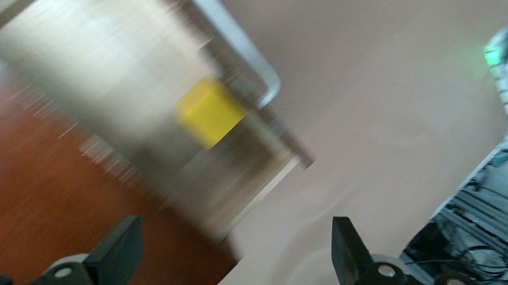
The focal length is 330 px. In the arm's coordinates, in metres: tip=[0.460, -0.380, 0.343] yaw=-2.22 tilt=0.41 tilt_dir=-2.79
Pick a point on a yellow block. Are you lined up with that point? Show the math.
Yellow block: pixel (207, 113)
Spot straight below the gripper: (179, 105)
Gap right in the image ≈ 0.027 m
Gap up in the image ≈ -0.004 m
Image right, in the arm's axes = (cos(yaw), sin(yaw)) = (cos(-2.22), sin(-2.22)) = (-0.605, -0.797)
Image up, in the arm's axes = (-sin(yaw), cos(yaw)) = (0.797, -0.605)
Move = gap right × image right + gap up × image up = 0.027 × (-0.605, -0.797) + (-0.004) × (0.797, -0.605) = (-0.020, -0.019) m
Goal = tip + move = (0.460, -0.380) + (-0.020, -0.019) = (0.440, -0.399) m
Length of the move = √((-0.020)² + (-0.019)²) = 0.028 m
Lined up (within 0.02 m)? 0.028 ≥ 0.02, so no
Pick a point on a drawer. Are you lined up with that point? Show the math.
Drawer: pixel (113, 94)
Spot straight below the gripper: (179, 105)
Gap right in the image ≈ -0.070 m
Gap up in the image ≈ 0.016 m
Image right, in the arm's axes = (cos(yaw), sin(yaw)) = (cos(-2.22), sin(-2.22)) = (-0.605, -0.797)
Image up, in the arm's axes = (-sin(yaw), cos(yaw)) = (0.797, -0.605)
Move = gap right × image right + gap up × image up = -0.070 × (-0.605, -0.797) + 0.016 × (0.797, -0.605) = (0.055, 0.046) m
Goal = tip + move = (0.460, -0.380) + (0.055, 0.046) = (0.515, -0.334) m
Length of the move = √(0.055² + 0.046²) = 0.072 m
Lined up (within 0.02 m)? 0.072 ≥ 0.02, so no
